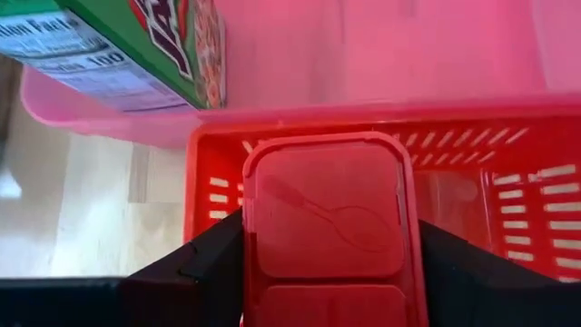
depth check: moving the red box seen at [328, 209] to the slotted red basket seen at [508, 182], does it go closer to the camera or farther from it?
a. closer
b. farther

b

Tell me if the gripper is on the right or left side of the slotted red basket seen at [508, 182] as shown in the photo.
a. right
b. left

b

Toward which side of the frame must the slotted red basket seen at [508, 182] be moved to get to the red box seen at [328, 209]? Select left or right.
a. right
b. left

b

